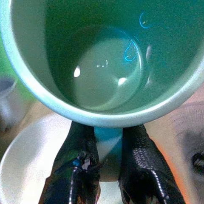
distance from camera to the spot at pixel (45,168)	230 millimetres
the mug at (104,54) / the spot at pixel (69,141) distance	67 millimetres
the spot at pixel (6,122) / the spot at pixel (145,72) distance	259 millimetres
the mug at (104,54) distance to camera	113 millimetres
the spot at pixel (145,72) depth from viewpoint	110 millimetres
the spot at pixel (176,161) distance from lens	289 millimetres
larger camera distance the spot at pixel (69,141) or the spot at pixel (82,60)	The spot at pixel (82,60)
